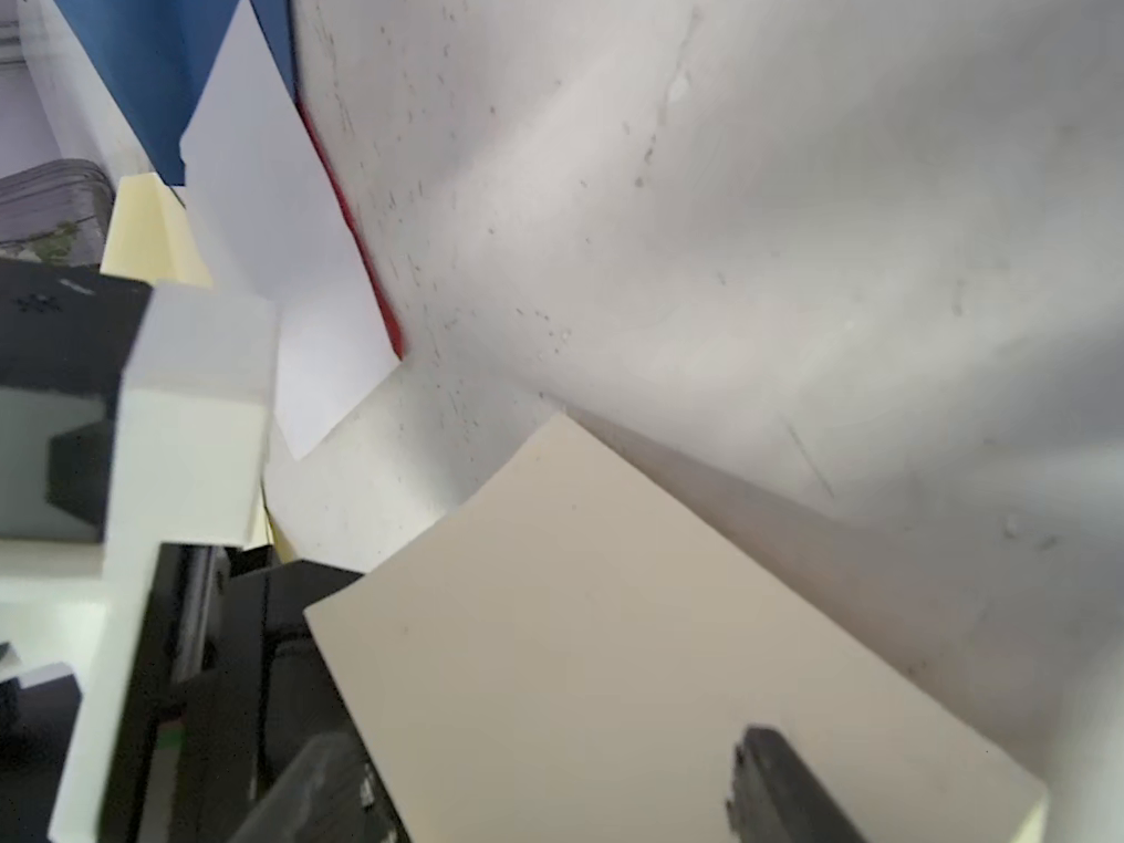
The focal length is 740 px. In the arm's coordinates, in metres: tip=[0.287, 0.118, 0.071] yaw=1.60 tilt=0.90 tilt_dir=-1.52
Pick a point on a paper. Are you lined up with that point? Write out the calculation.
Paper: at (612, 644)
Spot straight below the gripper: (783, 586)
Error right in the image: about -0.015 m
Error up in the image: about -0.012 m
Image right, in the arm's axes = (cos(yaw), sin(yaw)) = (cos(1.60), sin(1.60)) = (-0.029, 1.000)
Image up, in the arm's axes = (-sin(yaw), cos(yaw)) = (-1.000, -0.029)
Move = error right * image right + error up * image up = -0.015 * (-0.029, 1.000) + (-0.012) * (-1.000, -0.029) = (0.012, -0.015) m
Goal = tip + move = (0.287, 0.118) + (0.012, -0.015) = (0.299, 0.103) m
Distance to move = sqrt(0.012^2 + (-0.015)^2) = 0.019 m
Lined up (within 0.02 m)? 0.019 < 0.02, so yes
